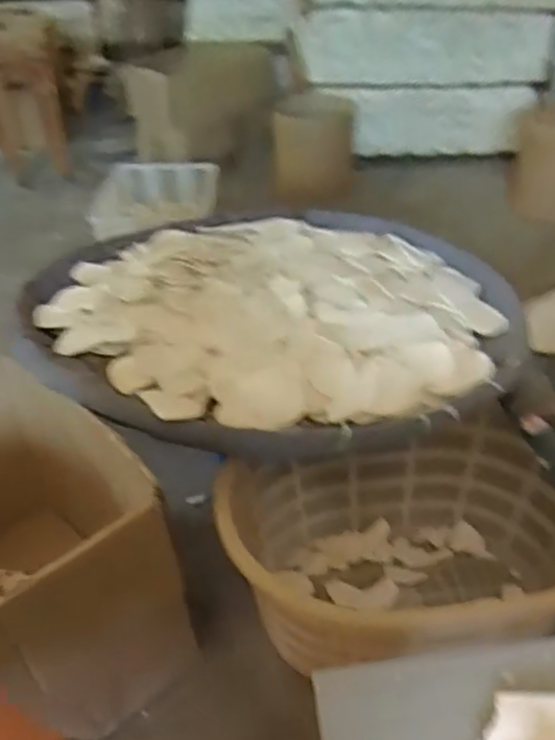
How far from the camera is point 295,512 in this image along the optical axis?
1.196 meters

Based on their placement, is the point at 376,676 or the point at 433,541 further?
the point at 433,541

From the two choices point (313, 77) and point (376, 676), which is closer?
point (376, 676)

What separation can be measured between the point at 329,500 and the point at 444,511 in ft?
0.696

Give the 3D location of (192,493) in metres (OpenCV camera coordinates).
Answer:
(-0.172, 0.252, 1.349)

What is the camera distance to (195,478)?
1342mm

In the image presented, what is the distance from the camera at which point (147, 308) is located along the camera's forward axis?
1318 millimetres

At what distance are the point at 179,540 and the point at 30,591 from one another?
452 mm

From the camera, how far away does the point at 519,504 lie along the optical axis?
1171 millimetres

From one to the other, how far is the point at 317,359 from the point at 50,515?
58.3cm

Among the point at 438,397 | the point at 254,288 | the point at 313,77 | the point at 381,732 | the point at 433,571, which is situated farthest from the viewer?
the point at 313,77

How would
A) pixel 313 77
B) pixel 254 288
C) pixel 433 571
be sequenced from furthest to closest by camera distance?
pixel 313 77 > pixel 254 288 > pixel 433 571

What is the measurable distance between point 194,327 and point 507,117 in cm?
189.6

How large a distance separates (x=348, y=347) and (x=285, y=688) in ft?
1.823

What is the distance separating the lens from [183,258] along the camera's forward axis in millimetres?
1525

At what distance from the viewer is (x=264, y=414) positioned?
1.035 m

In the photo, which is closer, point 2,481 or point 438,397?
point 438,397

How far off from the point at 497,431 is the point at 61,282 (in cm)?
89.9

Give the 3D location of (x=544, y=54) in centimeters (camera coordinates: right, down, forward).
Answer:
(84.9, -97.5, 240.9)

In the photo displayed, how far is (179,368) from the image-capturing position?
1.106 meters

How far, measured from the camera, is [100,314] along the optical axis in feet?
4.218

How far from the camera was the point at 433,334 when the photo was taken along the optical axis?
114.3 cm

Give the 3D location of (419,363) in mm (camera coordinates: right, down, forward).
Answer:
(225, -2, 1110)
